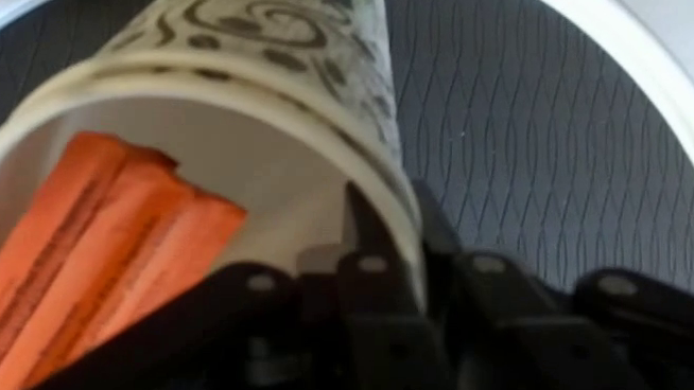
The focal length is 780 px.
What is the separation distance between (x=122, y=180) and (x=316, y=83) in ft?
0.155

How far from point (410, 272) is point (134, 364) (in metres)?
0.054

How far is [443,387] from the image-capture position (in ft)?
0.311

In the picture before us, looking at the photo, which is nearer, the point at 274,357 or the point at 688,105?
the point at 274,357

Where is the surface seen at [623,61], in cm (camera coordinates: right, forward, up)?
(11.4, 34.1, 5.6)

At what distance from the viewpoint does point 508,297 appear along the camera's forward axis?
12.4cm

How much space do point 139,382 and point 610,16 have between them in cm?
28.4

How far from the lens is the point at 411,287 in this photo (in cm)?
12.6

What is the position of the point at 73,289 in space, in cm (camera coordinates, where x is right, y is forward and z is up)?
(-5.5, 15.3, -1.9)

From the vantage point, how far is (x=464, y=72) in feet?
0.994

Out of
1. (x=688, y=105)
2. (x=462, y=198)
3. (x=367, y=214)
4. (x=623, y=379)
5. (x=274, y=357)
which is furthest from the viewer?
(x=688, y=105)

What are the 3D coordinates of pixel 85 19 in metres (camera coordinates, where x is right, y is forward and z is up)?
(-0.082, 0.233, 0.055)

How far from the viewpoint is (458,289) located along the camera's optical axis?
0.128 m

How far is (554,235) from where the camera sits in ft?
1.076

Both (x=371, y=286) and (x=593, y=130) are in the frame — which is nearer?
(x=371, y=286)

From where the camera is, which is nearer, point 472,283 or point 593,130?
point 472,283

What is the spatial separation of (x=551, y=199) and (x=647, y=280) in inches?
7.83

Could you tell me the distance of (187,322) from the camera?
0.360ft

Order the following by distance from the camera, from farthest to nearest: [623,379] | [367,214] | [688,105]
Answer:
[688,105] → [367,214] → [623,379]

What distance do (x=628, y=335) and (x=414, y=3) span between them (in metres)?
0.193

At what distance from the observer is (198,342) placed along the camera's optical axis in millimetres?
105

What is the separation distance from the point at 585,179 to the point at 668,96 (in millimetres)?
55

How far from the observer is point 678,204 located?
36.2cm
